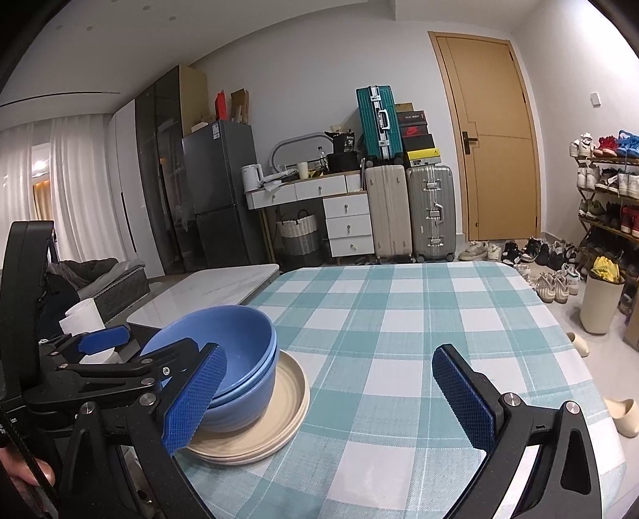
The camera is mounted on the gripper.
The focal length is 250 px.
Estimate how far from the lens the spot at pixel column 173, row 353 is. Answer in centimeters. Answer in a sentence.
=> The z-distance from the camera to the spot at pixel column 173, row 353 is 12.7 cm.
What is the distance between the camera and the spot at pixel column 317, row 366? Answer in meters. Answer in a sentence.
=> In camera coordinates, the spot at pixel column 317, row 366 has a depth of 0.356 m.
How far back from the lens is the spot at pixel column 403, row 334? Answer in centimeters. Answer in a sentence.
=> Measured from the camera, the spot at pixel column 403, row 334 is 39.2 cm away.
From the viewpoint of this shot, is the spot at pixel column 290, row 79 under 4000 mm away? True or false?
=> True.
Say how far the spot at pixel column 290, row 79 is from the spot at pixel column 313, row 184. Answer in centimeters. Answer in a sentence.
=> The vector from the spot at pixel column 290, row 79 to the spot at pixel column 313, row 184 has a length of 123.8 cm.
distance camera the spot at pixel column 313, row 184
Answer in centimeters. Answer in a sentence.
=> From the lens, the spot at pixel column 313, row 184 is about 184.3 cm away.
